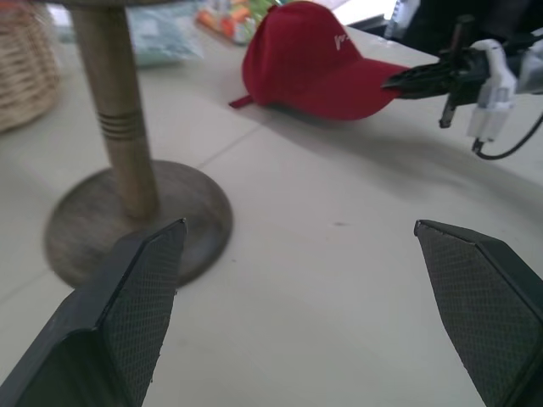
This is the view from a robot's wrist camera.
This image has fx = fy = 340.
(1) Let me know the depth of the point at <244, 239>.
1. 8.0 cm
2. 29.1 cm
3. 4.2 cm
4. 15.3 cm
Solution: 2. 29.1 cm
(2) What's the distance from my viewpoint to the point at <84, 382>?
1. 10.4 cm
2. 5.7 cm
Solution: 2. 5.7 cm
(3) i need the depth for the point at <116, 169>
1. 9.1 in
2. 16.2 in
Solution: 1. 9.1 in
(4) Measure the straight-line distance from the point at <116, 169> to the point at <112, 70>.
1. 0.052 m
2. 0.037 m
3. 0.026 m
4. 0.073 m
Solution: 4. 0.073 m
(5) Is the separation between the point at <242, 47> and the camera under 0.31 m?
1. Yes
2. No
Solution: 2. No
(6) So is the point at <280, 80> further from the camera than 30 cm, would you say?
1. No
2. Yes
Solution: 2. Yes
